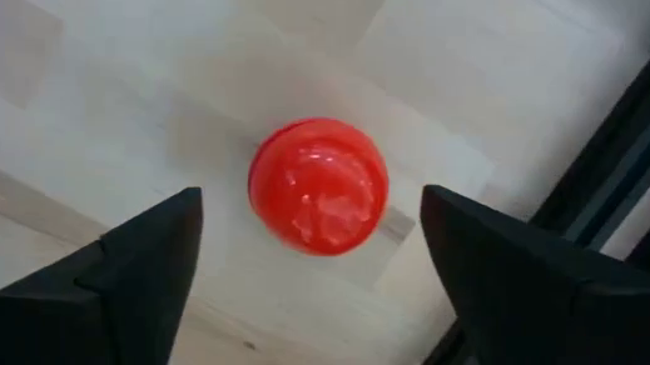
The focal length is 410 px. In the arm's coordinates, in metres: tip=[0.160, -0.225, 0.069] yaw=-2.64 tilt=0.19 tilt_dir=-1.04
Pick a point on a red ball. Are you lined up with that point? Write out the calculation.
Red ball: at (317, 170)
Spot straight below the gripper: (313, 171)
Error right in the picture ≈ 0.001 m
Error up in the picture ≈ 0.000 m
Picture right, in the arm's axes = (cos(yaw), sin(yaw)) = (cos(-2.64), sin(-2.64)) = (-0.877, -0.481)
Picture up, in the arm's axes = (-sin(yaw), cos(yaw)) = (0.481, -0.877)
Move = error right × picture right + error up × picture up = 0.001 × (-0.877, -0.481) + 0.000 × (0.481, -0.877) = (-0.001, 0.000) m
Goal = tip + move = (0.160, -0.225) + (-0.001, 0.000) = (0.159, -0.225) m
Distance to move = √((-0.001)² + 0.000²) = 0.001 m
Lined up (within 0.02 m)? 0.001 < 0.02, so yes
